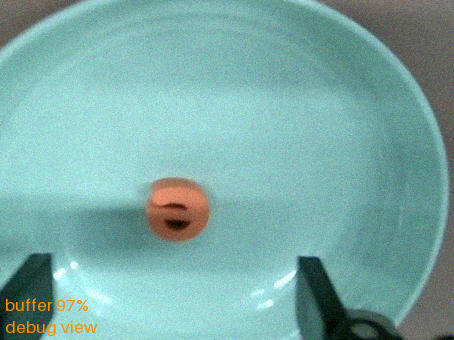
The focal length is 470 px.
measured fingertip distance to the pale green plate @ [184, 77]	70 millimeters
